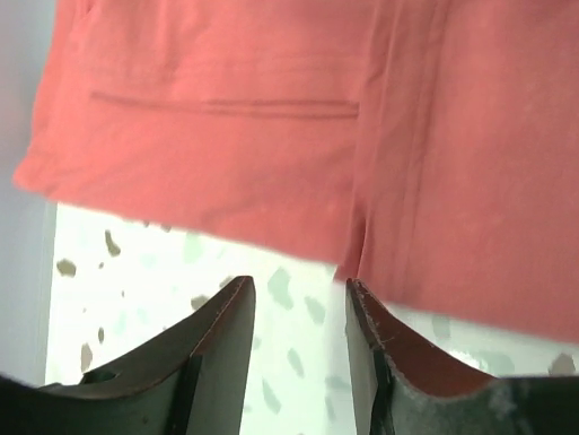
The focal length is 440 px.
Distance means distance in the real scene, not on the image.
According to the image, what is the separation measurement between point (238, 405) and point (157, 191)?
17.2 cm

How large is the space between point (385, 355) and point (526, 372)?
0.130 m

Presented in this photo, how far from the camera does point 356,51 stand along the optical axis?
0.684 ft

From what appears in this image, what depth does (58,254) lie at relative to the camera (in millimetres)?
313

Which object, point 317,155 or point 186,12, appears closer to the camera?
point 317,155

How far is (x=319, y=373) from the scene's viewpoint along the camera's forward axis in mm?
221

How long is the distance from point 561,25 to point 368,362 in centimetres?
16.4

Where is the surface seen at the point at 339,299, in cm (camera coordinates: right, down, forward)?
(2.5, 4.0, 21.5)

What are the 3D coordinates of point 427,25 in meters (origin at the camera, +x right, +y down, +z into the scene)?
(0.062, -0.086, 0.192)

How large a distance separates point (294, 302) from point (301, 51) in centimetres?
12.8

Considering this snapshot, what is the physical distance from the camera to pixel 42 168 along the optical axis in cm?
30.9

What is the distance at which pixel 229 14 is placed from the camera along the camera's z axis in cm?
24.1

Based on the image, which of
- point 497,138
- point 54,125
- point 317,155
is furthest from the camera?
point 54,125

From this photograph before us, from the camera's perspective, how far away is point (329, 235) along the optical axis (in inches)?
8.55

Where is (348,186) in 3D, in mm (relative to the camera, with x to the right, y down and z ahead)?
(29, -15, 212)

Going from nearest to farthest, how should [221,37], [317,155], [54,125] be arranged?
[317,155] → [221,37] → [54,125]

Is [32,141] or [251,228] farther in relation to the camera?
[32,141]

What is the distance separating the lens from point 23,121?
310 millimetres

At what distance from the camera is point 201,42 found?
251 millimetres

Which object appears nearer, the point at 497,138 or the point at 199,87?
the point at 497,138

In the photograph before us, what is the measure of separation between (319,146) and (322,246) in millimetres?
50

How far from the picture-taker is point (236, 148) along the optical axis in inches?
9.51

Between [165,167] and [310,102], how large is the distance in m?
0.099
